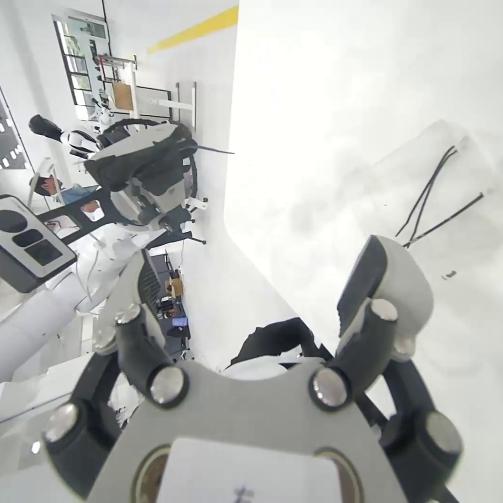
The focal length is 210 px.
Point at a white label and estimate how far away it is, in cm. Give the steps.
Position in the image: (204, 470)
Edges: (165, 470), (337, 470)
Size in the image = 337 − 165 = 172 px
Real size ≈ 3.5 cm
Distance from the camera = focal length × real size / size in the image = 210 × 3.5 / 172 = 4.3 cm
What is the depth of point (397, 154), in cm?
20.8
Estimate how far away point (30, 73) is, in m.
4.575
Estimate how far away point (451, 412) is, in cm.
20.1
